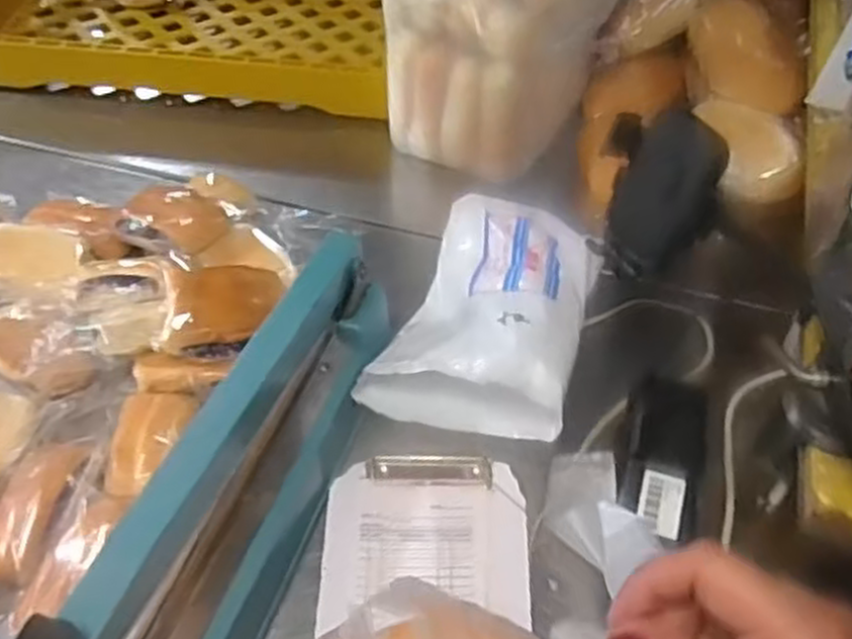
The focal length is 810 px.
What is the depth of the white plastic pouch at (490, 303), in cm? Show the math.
Edges: (501, 197), (446, 430)
Physical span ≈ 20.7 cm
Span in pixels = √((501 − 446)² + (430 − 197)²) = 239 px
Distance = focal length × physical span ÷ span in pixels = 810 × 20.7 ÷ 239 = 70.2 cm
